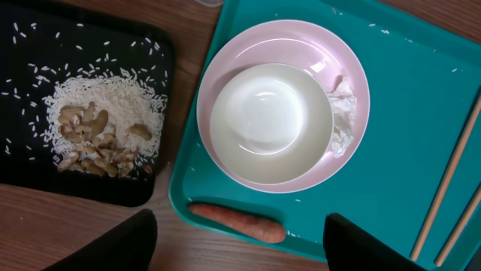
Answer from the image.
How would the fingertips need to move, in inches along the camera axes x right, y down, z forward, to reach the crumpled tissue? Give x, y, z.
[4.4, -2.0, 6.7]

